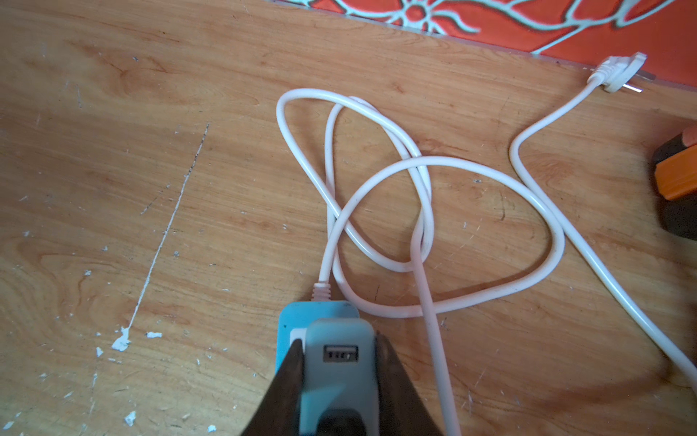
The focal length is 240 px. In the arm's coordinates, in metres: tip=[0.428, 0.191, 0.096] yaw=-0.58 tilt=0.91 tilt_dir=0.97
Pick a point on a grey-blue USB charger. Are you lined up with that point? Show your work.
Grey-blue USB charger: pixel (339, 362)
Spot straight below the gripper: (342, 351)
Gap right in the image ≈ -0.001 m
Gap up in the image ≈ -0.003 m
Image right, in the arm's axes = (cos(yaw), sin(yaw)) = (cos(-0.58), sin(-0.58)) = (0.836, -0.548)
Image up, in the arm's axes = (-sin(yaw), cos(yaw)) = (0.548, 0.836)
Move = gap right × image right + gap up × image up = -0.001 × (0.836, -0.548) + (-0.003) × (0.548, 0.836) = (-0.002, -0.002) m
Target = tip + move = (0.428, 0.191) + (-0.002, -0.002) = (0.426, 0.189) m
Length of the move = √((-0.002)² + (-0.002)²) = 0.003 m
Lined up (within 0.02 m)? 0.003 < 0.02, so yes
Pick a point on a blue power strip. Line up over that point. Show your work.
Blue power strip: pixel (294, 317)
Spot straight below the gripper: (342, 351)
Gap right in the image ≈ -0.027 m
Gap up in the image ≈ 0.014 m
Image right, in the arm's axes = (cos(yaw), sin(yaw)) = (cos(-0.58), sin(-0.58)) = (0.836, -0.548)
Image up, in the arm's axes = (-sin(yaw), cos(yaw)) = (0.548, 0.836)
Move = gap right × image right + gap up × image up = -0.027 × (0.836, -0.548) + 0.014 × (0.548, 0.836) = (-0.015, 0.026) m
Target = tip + move = (0.428, 0.191) + (-0.015, 0.026) = (0.413, 0.217) m
Length of the move = √((-0.015)² + 0.026²) = 0.030 m
Already lined up (within 0.02 m)? 0.030 ≥ 0.02, so no
